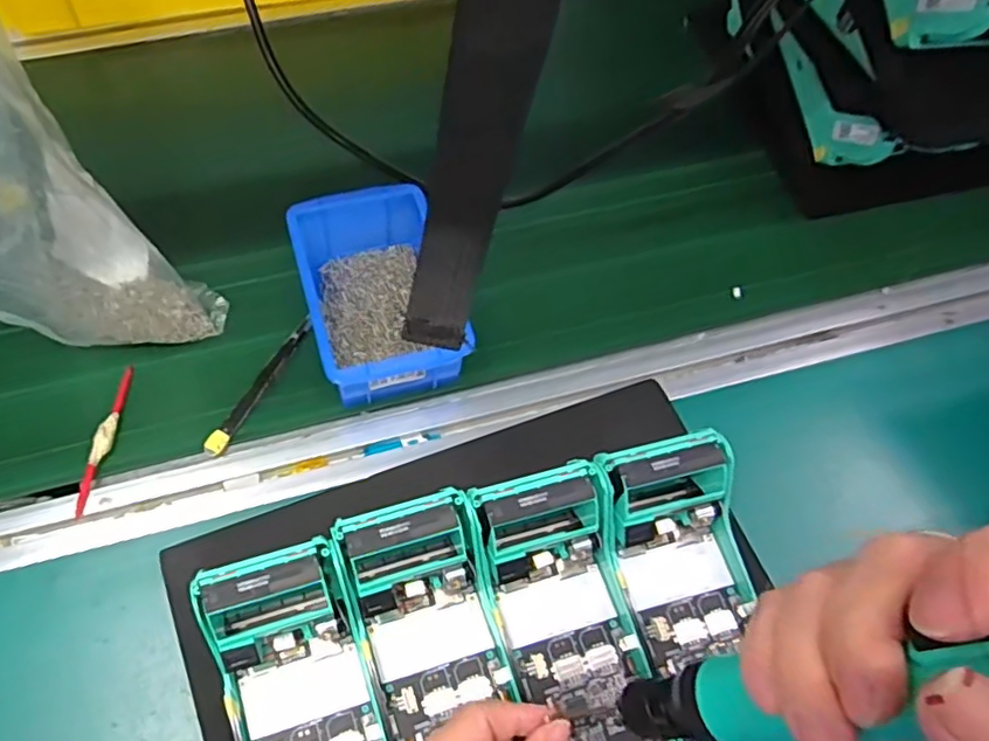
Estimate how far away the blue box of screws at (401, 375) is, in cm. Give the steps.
Edge pixels: (352, 191), (410, 394)
Physical size ≈ 14.9 cm
Apparent size = √((410 − 352)² + (394 − 191)²) = 211 px
Focal length ≈ 660 px
Depth = focal length × physical size ÷ apparent size = 660 × 14.9 ÷ 211 = 46.6 cm
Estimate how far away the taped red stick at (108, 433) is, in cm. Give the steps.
Edge pixels: (134, 371), (74, 511)
Physical size ≈ 10.1 cm
Apparent size = √((134 − 74)² + (511 − 371)²) = 152 px
Depth = focal length × physical size ÷ apparent size = 660 × 10.1 ÷ 152 = 43.9 cm
